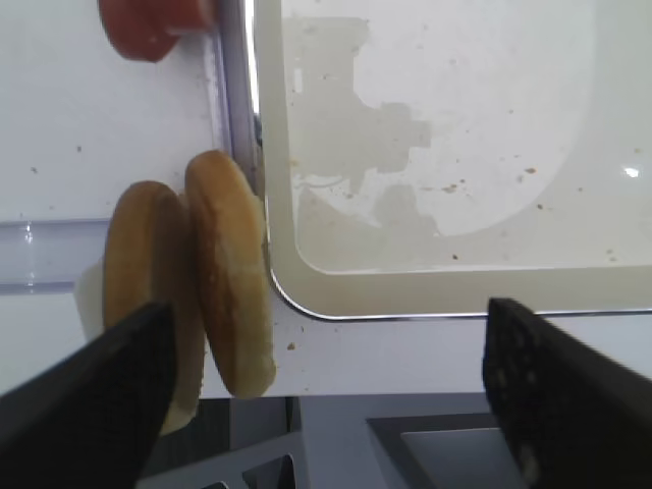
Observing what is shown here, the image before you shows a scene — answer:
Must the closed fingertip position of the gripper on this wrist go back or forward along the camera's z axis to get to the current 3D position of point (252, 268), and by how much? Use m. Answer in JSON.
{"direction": "forward", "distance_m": 0.022}

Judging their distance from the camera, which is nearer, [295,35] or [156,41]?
[156,41]

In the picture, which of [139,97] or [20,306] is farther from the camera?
[20,306]

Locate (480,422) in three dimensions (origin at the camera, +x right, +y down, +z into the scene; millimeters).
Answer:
(146, 192, 480)

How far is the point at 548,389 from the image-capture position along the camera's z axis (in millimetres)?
91

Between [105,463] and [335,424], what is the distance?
43.1 centimetres

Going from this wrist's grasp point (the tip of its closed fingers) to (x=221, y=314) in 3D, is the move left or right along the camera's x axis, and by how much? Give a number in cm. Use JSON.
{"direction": "left", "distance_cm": 3.3}

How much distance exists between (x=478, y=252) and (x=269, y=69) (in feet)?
0.399

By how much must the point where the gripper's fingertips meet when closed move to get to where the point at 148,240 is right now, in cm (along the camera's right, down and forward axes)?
(-5.3, -2.2, 2.5)

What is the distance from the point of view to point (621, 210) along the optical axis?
22.1cm

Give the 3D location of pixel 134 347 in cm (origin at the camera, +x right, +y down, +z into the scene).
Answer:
(-3.7, 2.5, 9.7)

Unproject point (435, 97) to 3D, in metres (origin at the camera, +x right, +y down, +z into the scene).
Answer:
(0.044, -0.051, 0.205)

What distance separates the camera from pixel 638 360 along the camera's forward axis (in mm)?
251

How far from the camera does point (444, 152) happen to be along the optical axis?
21.2 centimetres

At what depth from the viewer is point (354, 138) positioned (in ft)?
0.689

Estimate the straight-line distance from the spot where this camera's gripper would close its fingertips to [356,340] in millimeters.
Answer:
130

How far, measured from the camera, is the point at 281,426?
0.602m

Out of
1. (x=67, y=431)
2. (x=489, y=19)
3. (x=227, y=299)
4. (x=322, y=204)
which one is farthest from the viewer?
(x=322, y=204)

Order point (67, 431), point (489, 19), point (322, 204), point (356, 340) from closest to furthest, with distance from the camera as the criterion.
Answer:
point (67, 431) < point (489, 19) < point (322, 204) < point (356, 340)

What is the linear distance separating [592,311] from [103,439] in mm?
195

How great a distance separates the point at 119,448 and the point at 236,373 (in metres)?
0.065

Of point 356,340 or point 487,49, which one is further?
point 356,340

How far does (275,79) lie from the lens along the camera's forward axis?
0.663 ft

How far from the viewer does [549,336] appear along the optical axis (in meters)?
0.096

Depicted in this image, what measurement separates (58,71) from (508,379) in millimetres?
198

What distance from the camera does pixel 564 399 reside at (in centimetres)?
8.5

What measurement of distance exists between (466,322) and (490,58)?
0.122m
